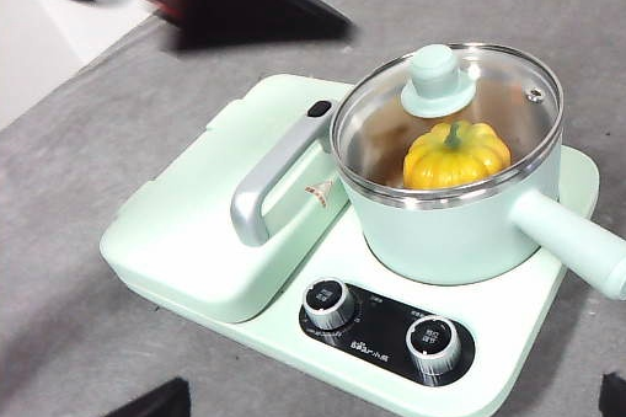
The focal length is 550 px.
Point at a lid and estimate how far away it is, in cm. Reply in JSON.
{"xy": [497, 85], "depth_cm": 38.9}
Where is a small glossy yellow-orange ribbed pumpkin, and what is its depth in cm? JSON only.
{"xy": [459, 153], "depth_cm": 40.0}
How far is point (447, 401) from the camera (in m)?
0.340
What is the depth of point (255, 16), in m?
0.310
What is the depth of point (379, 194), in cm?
34.3
